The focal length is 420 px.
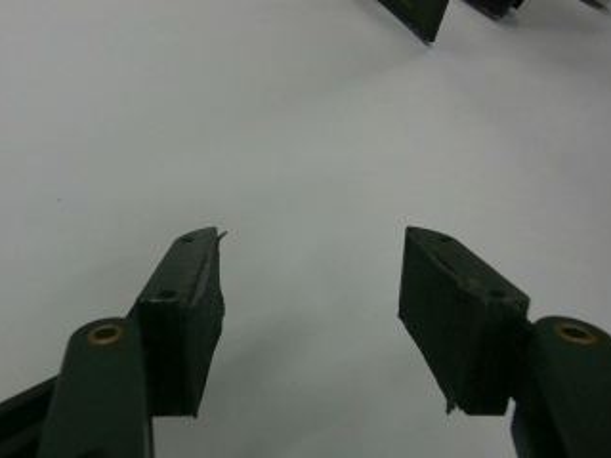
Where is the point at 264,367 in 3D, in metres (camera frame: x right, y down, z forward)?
(-0.012, 0.040, 0.120)

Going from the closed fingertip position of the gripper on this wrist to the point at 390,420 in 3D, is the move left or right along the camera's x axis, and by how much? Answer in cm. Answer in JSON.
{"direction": "right", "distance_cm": 2.2}

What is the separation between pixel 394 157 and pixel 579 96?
0.150 metres

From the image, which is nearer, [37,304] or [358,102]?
[37,304]

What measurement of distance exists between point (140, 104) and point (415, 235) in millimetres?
137

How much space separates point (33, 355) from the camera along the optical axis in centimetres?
10.7

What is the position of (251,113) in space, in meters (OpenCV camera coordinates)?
(-0.025, -0.052, 0.184)

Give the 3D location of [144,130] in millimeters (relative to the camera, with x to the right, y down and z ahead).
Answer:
(-66, -40, 165)

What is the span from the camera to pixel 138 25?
0.210 m

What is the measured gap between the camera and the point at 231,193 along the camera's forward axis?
0.155 meters

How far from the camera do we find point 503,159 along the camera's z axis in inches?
8.07

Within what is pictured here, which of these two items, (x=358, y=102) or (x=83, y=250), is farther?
(x=358, y=102)

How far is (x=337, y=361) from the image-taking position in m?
0.127

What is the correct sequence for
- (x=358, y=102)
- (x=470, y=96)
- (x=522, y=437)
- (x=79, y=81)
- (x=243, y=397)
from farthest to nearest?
(x=470, y=96) > (x=358, y=102) > (x=79, y=81) > (x=243, y=397) > (x=522, y=437)

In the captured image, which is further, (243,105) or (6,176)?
(243,105)

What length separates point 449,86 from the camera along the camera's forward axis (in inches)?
9.23

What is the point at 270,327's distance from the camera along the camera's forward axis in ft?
0.416

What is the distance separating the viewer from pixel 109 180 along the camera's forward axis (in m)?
0.147

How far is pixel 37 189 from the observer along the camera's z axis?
138mm

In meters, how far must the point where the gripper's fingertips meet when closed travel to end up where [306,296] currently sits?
0.026

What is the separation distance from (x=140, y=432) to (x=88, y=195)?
0.378 feet

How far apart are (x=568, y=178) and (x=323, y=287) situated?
144mm

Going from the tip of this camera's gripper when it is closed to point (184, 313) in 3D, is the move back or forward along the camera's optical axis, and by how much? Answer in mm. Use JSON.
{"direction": "back", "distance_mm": 46}

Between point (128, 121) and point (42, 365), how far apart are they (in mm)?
101

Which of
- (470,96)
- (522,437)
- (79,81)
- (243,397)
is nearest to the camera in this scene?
(522,437)

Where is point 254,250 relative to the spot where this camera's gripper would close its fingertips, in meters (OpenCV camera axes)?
(-0.020, 0.000, 0.028)

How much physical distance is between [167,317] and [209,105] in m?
0.136
